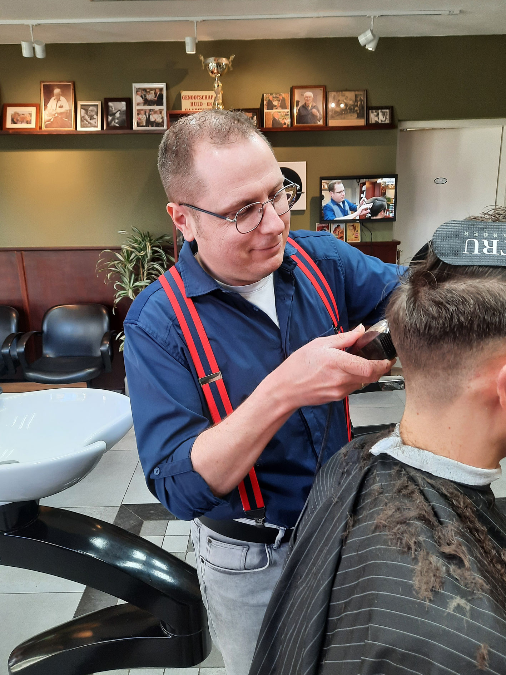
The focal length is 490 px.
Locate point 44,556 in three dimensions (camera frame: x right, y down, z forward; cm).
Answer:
(-56, 59, 133)

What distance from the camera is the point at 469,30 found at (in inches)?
163

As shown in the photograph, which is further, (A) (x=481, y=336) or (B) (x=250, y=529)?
(B) (x=250, y=529)

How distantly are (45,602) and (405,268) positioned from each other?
6.80ft

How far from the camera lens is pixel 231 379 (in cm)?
107

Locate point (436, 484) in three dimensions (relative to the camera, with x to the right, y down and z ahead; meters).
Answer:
(0.33, 0.26, 0.88)

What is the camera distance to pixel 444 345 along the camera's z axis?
0.84 m

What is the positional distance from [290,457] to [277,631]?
0.33 m

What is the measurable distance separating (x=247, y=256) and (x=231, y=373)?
0.85 ft

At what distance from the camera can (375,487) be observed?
0.92 meters

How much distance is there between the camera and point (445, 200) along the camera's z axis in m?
4.75

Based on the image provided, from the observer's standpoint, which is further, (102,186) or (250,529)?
(102,186)

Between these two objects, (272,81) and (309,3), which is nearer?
(309,3)

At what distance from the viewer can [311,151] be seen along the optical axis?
4.44m

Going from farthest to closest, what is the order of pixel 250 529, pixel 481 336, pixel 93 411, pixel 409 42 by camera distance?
pixel 409 42, pixel 93 411, pixel 250 529, pixel 481 336

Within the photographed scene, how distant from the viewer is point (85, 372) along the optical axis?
379 centimetres

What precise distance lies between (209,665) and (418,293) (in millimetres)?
1667

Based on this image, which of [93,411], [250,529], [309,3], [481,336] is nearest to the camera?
[481,336]

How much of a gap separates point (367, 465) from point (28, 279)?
434cm

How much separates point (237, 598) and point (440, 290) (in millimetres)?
815

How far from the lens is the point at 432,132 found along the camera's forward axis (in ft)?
15.0

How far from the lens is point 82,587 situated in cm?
223

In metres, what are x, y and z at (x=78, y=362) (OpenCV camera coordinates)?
(-1.41, 0.20, 3.96)
